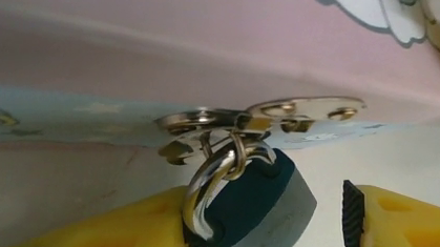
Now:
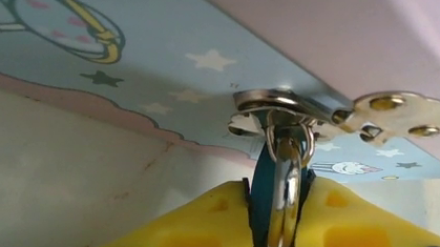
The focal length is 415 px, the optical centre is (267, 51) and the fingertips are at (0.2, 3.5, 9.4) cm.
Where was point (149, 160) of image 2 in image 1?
[128, 160]
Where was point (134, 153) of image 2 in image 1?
[111, 161]
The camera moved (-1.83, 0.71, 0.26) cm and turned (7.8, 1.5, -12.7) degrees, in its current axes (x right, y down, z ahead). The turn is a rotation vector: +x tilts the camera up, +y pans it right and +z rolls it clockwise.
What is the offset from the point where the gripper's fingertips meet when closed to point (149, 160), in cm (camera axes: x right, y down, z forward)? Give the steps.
Match in image 1: (128, 160)
Lens distortion: small
Corrected for the turn = (128, 160) rotated by (-7.8, -1.5, 12.7) degrees = (82, 187)
Disparity in x = 82 − 149 = -67 px
Pixels from centre = 82 − 267 = -185 px
Depth = (focal length × move right − pixels from centre × move ahead) ÷ disparity = (415 × (-1.83) − (-185) × 0.26) ÷ (-67) = (-759.45 − (-48.1)) ÷ (-67) = -711.35 ÷ (-67) = 10.6 cm
Right of the camera = (x − centre x) × depth ÷ focal length = (149 − 267) × 10.6 ÷ 415 = -3.0 cm
Down from the camera = (y − centre y) × depth ÷ focal length = (160 − 51) × 10.6 ÷ 415 = 2.8 cm
Offset = (right, down, depth) − fingertips = (-3.0, 2.8, 10.6) − (0.2, 3.5, 9.4) = (-3.2, -0.7, 1.2) cm
Between the fingers? maybe
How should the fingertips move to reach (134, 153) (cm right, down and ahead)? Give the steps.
Match in image 1: (111, 161)
Lens distortion: small
Corrected for the turn = (111, 161) rotated by (-7.8, -1.5, 12.7) degrees = (64, 184)
Disparity in x = 64 − 134 = -70 px
Pixels from centre = 64 − 267 = -203 px
Depth = (focal length × move right − pixels from centre × move ahead) ÷ disparity = (415 × (-1.83) − (-203) × 0.26) ÷ (-70) = (-759.45 − (-52.78)) ÷ (-70) = -706.67 ÷ (-70) = 10.1 cm
Right of the camera = (x − centre x) × depth ÷ focal length = (134 − 267) × 10.1 ÷ 415 = -3.2 cm
Down from the camera = (y − centre y) × depth ÷ focal length = (153 − 51) × 10.1 ÷ 415 = 2.5 cm
Offset = (right, down, depth) − fingertips = (-3.2, 2.5, 10.1) − (0.2, 3.5, 9.4) = (-3.4, -1.0, 0.7) cm
Between the fingers? maybe
